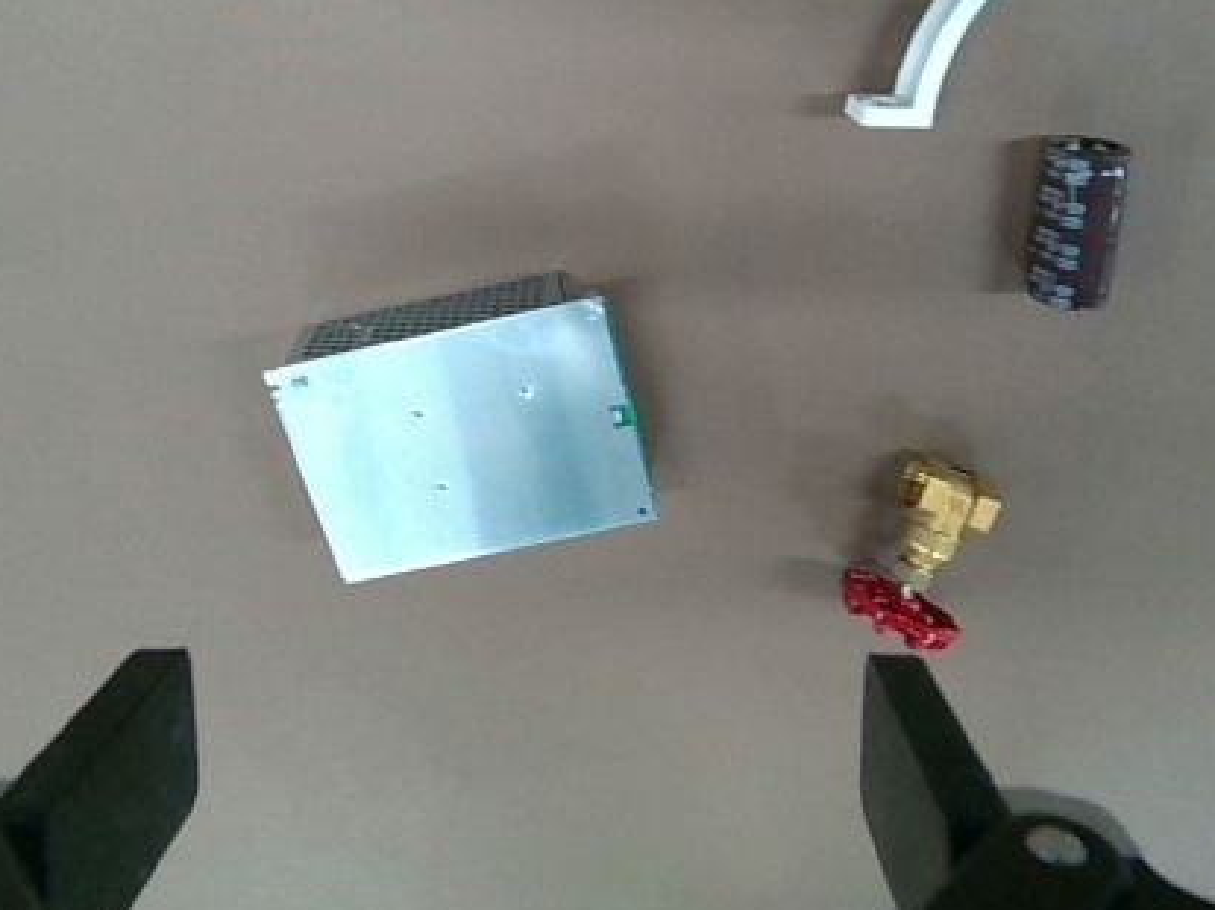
**If you had to point to where the dark cylindrical capacitor isn't, would you point left or right of centre?
(A) left (B) right**
(A)

**Does a leftward nudge carry the dark cylindrical capacitor toward the centre or away from the centre of the image?
(A) toward the centre (B) away from the centre**
(A)

